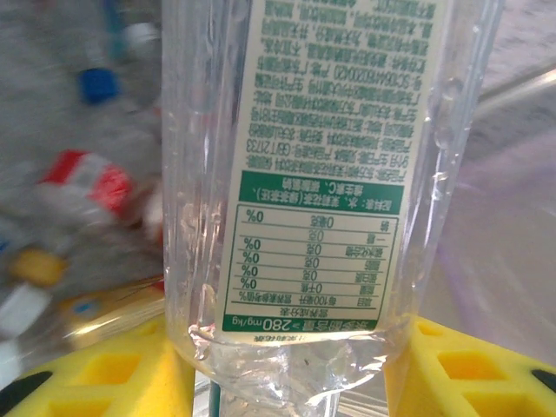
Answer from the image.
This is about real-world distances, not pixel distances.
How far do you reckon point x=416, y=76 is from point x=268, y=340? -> about 52 mm
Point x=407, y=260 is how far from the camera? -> about 61 mm
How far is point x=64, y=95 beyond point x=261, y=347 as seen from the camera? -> about 245 mm
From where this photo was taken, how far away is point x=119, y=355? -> about 63 mm
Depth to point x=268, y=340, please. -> about 62 mm
